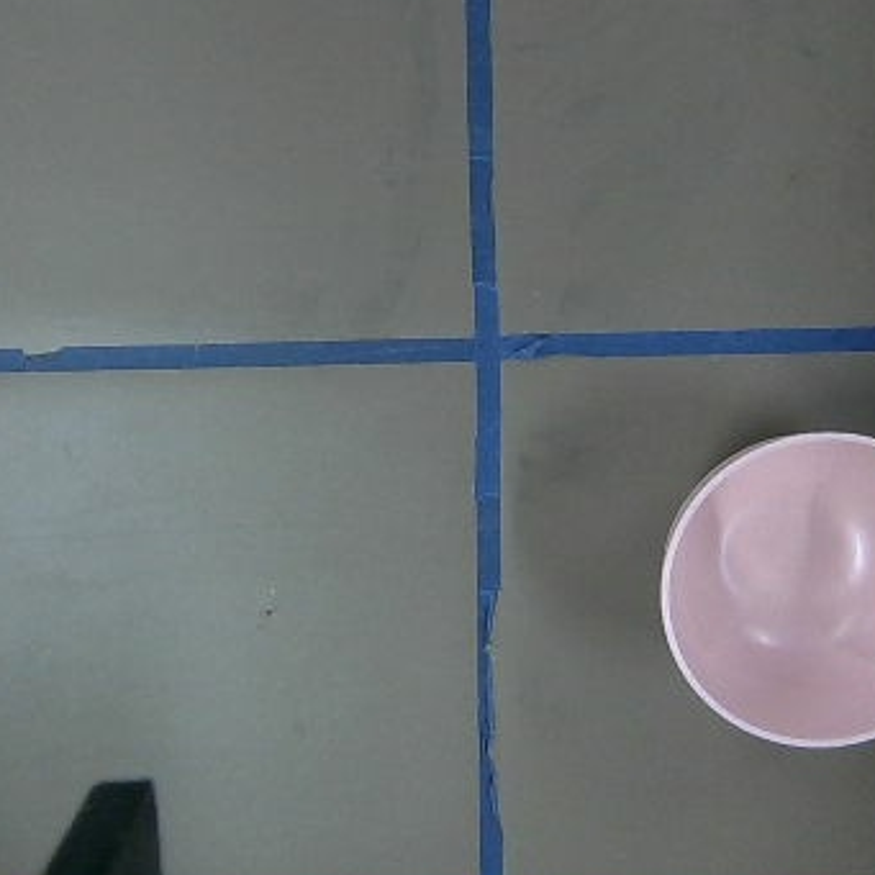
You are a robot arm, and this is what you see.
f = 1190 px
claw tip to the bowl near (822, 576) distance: 14.2 inches
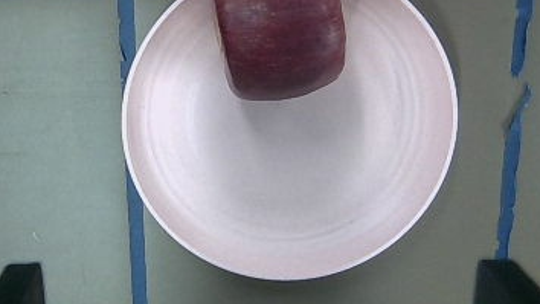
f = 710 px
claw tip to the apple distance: 8.6 inches
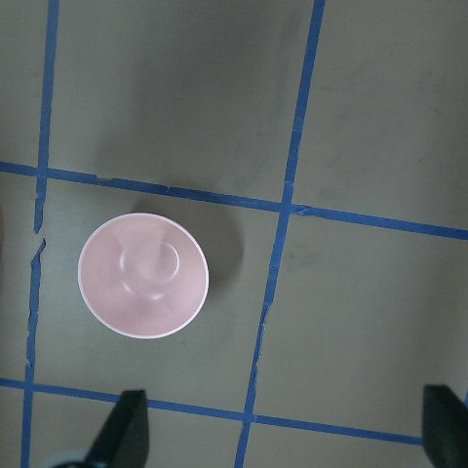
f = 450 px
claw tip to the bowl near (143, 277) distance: 13.0 inches
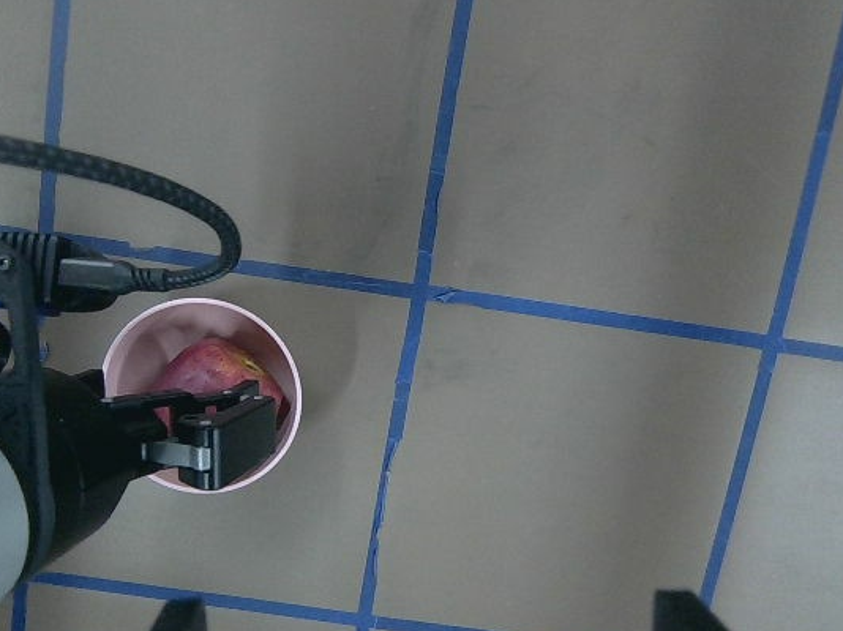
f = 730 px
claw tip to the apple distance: 11.7 inches
